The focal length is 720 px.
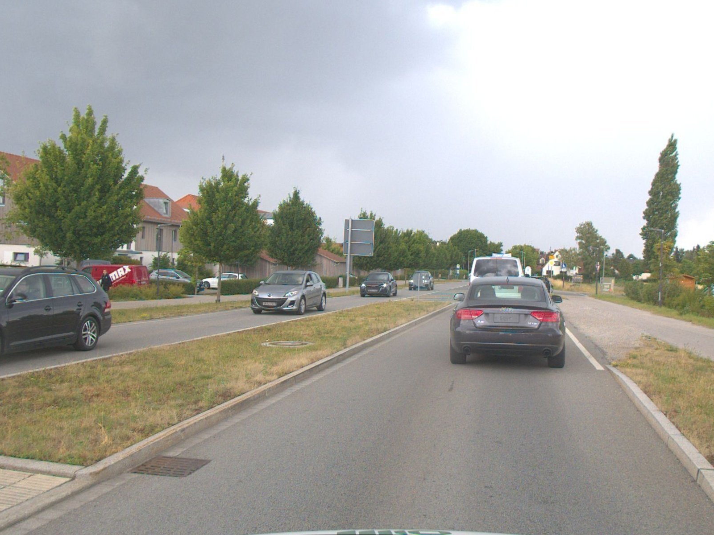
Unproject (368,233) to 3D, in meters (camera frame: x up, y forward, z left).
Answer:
(2.67, 59.23, -0.97)

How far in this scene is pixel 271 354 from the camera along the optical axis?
11.9 m

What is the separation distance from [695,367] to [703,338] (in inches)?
313

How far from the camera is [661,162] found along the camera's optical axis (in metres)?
72.7

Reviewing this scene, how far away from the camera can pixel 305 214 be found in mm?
48261

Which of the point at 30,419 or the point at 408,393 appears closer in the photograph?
the point at 30,419

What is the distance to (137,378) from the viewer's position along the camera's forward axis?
30.2ft

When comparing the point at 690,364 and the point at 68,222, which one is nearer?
the point at 690,364

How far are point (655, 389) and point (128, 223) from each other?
66.5 feet

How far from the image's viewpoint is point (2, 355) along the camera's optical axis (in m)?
10.9

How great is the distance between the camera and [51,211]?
24.3 meters

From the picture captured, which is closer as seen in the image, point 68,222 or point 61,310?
point 61,310

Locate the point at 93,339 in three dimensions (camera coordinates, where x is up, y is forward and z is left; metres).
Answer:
(-1.23, 13.03, 4.76)

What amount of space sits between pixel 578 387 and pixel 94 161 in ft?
65.7

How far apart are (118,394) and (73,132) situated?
19933 millimetres

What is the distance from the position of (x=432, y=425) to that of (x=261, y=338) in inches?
333

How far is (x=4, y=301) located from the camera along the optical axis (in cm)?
1103

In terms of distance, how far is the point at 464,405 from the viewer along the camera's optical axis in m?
8.24

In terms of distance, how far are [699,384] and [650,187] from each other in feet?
232

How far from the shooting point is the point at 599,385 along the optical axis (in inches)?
386

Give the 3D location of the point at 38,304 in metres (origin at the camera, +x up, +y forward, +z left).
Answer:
(-0.57, 11.74, 5.19)

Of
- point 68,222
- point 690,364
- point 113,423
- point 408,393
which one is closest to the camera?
point 113,423

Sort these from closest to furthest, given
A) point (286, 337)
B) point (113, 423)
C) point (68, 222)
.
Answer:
point (113, 423), point (286, 337), point (68, 222)
